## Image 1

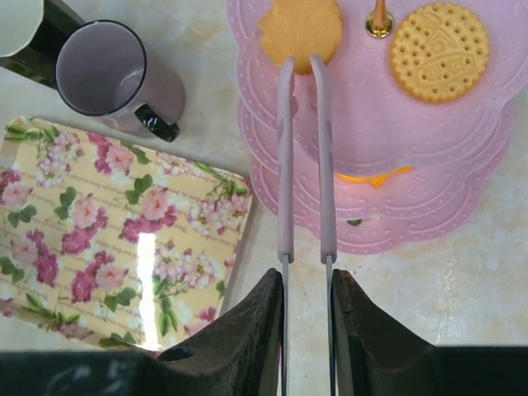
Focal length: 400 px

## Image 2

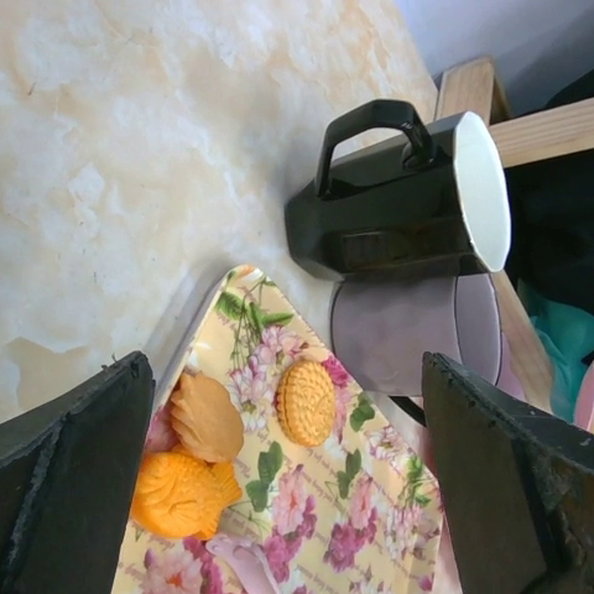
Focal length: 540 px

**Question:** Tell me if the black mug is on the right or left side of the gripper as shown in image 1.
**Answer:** left

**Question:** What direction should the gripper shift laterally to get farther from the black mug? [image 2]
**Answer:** left

